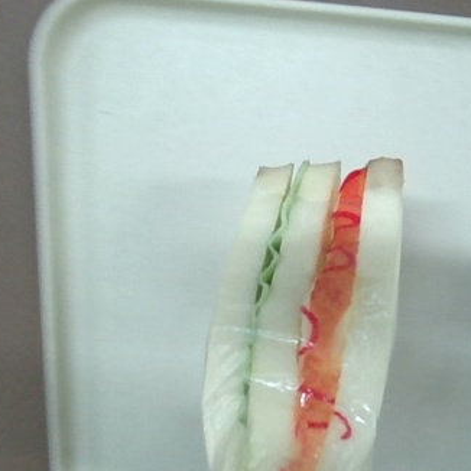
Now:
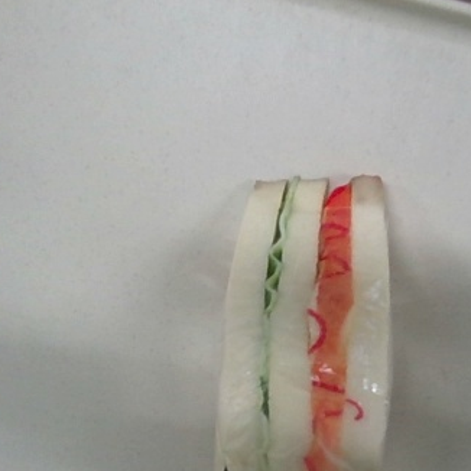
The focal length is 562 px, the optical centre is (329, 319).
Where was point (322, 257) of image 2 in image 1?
moved
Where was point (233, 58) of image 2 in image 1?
[350, 97]
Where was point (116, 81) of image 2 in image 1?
[256, 127]
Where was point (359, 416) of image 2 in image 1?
moved
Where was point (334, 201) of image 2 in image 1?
moved
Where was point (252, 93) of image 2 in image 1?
[367, 122]
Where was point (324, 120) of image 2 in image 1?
[428, 137]
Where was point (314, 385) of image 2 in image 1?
moved
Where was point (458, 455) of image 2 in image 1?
out of view
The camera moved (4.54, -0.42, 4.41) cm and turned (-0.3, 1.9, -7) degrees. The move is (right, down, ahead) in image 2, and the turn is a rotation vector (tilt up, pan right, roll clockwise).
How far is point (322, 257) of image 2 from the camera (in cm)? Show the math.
In image 1: it moved, so can't triangulate
Depth by eye: about 17.1 cm
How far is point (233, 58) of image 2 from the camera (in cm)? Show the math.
In image 1: (350, 97)
Lens distortion: small
With the camera's turn undone = (350, 97) rotated by (0.3, -1.9, 7) degrees = (359, 97)
Parallax in x = 359 - 233 = 126 px
Pixels from centre = 359 - 329 = 30 px
Depth = (focal length * move right - pixels from centre * move ahead) / parallax = (562 * 4.54 - 30 * 4.41) / 126 = (2551.48 - 132.3) / 126 = 2419.18 / 126 = 19.2 cm
